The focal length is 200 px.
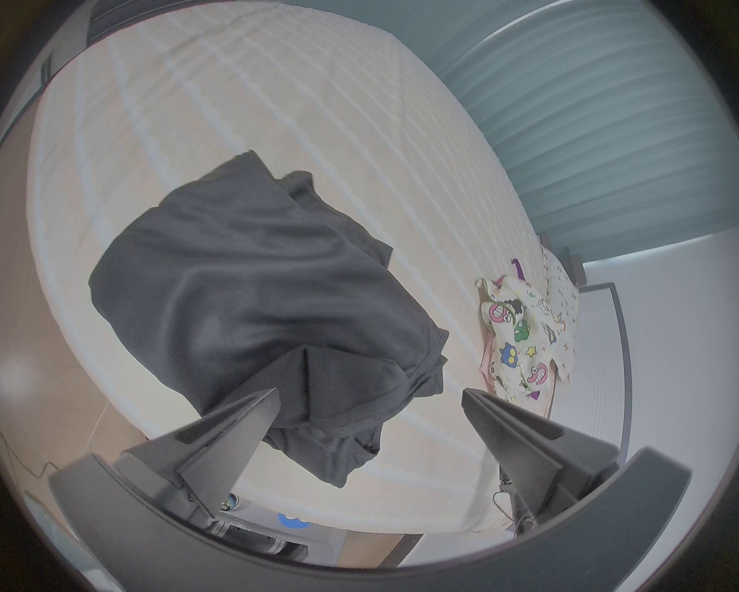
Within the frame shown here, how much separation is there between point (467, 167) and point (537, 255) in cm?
71.8

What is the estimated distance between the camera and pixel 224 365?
120mm

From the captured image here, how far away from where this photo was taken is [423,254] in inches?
11.24

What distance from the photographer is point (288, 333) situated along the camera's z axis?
153 mm

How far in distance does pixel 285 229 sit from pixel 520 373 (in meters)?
0.418

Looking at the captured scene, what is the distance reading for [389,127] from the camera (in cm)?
29.6

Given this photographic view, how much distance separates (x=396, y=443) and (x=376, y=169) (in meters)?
0.369

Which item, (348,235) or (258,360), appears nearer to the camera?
(258,360)

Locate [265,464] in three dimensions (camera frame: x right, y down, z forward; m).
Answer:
(-0.089, 0.146, 0.129)

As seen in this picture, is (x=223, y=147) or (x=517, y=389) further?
(x=517, y=389)

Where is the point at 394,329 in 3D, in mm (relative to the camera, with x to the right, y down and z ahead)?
(28, 35, 207)

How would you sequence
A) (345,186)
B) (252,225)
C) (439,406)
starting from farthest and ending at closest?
(439,406)
(345,186)
(252,225)

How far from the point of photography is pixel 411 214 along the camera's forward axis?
0.285m

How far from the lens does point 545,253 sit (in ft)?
3.168

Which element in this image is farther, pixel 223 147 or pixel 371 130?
pixel 371 130

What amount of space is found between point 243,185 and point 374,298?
0.524 ft

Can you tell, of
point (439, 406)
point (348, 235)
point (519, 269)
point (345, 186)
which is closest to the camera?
point (348, 235)

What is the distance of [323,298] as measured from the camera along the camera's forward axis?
0.165 metres

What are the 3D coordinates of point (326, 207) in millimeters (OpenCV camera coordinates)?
(-44, -92, 196)

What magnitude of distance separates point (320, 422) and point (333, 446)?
0.034 metres

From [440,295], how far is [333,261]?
0.629 feet

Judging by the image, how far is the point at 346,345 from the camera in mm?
178

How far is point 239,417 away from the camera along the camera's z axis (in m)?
0.061
